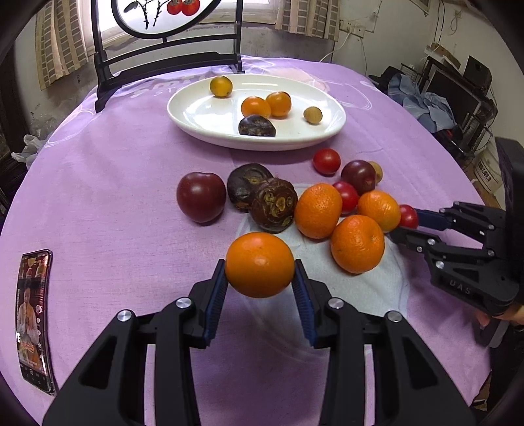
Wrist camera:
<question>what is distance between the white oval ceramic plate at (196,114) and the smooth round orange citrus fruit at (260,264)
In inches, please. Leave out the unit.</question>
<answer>9.9</answer>
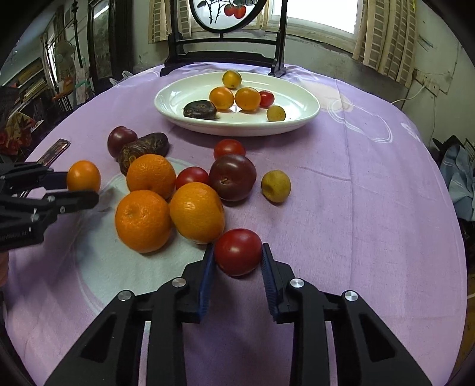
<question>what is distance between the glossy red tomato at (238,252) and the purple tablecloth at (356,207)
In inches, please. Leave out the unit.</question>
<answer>5.2</answer>
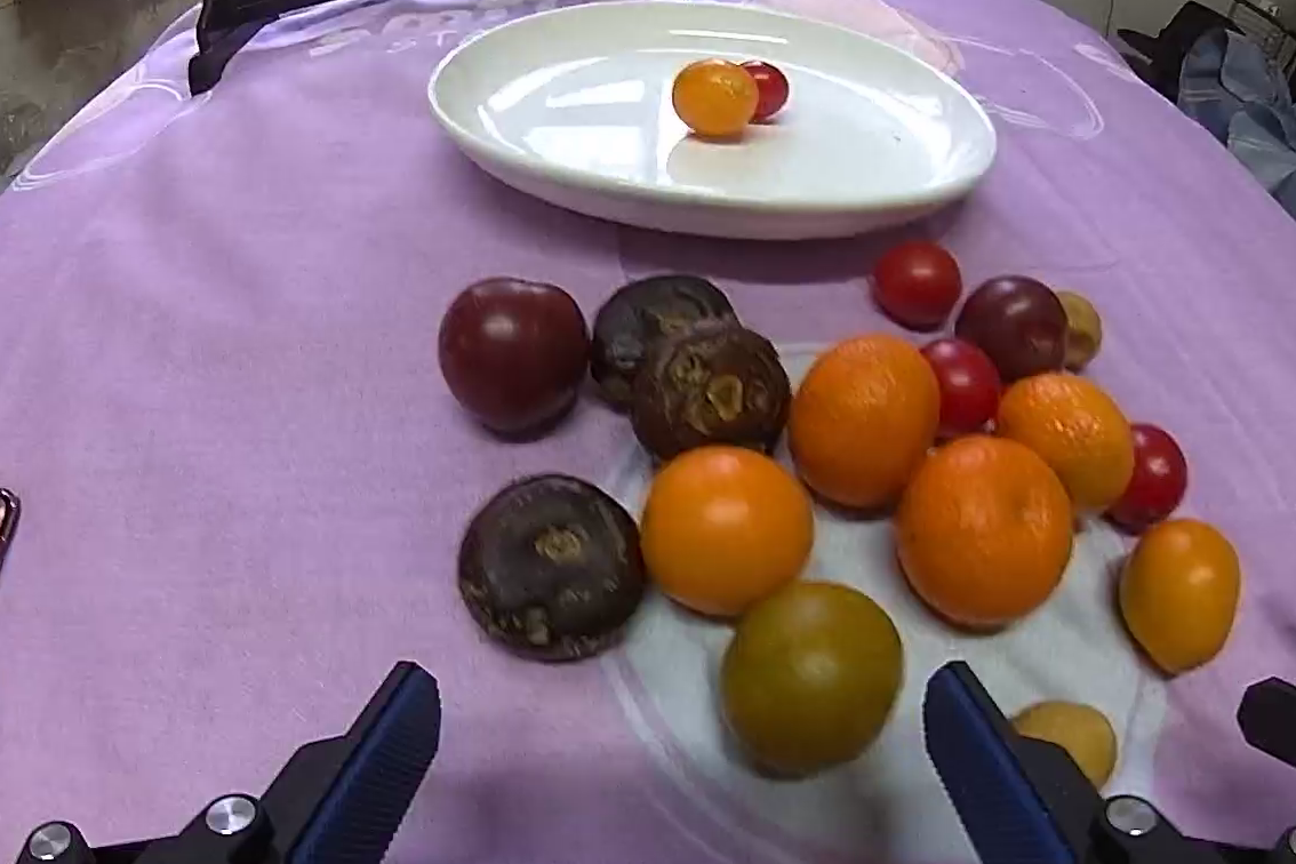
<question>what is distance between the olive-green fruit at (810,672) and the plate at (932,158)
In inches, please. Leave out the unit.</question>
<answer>10.5</answer>
